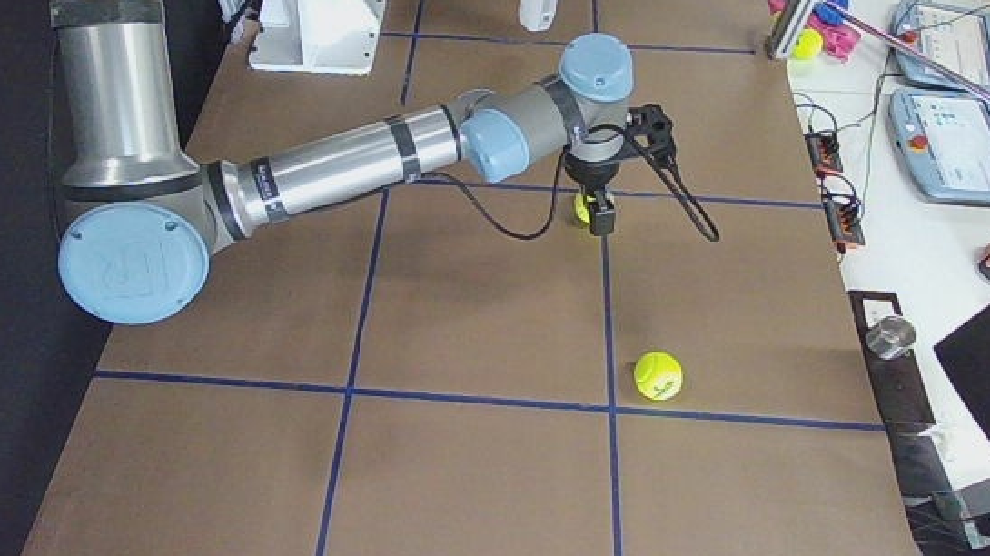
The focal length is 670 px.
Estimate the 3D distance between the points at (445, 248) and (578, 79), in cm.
54.5
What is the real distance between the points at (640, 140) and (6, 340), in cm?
93.0
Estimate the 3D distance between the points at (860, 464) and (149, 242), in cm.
97.5
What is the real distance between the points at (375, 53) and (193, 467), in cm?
86.3
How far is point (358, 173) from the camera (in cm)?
78.0
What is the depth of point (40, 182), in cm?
100.4
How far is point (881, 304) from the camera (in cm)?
114.2
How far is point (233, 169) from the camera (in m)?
0.76
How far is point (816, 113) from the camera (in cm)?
147.7
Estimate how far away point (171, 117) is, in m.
0.61
